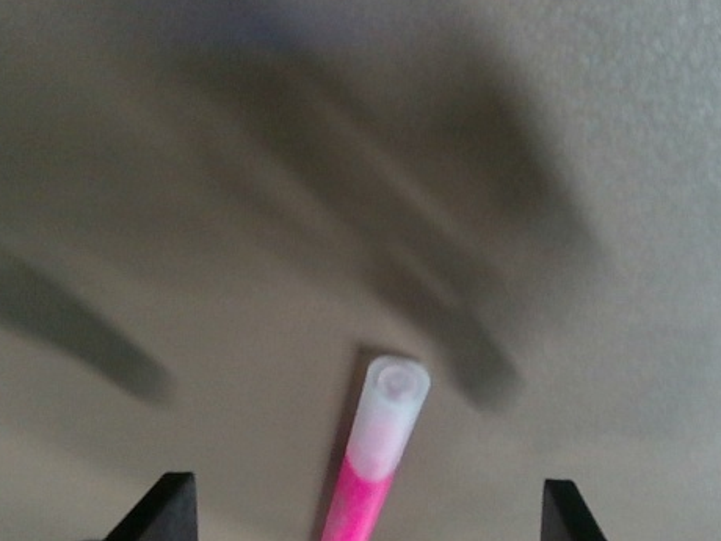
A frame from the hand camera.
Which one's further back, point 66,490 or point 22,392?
That would be point 66,490.
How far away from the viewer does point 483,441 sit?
Roughly 0.166 m from the viewpoint.
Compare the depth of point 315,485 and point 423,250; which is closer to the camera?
Point 423,250 is in front.
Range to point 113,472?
Roughly 0.191 m.
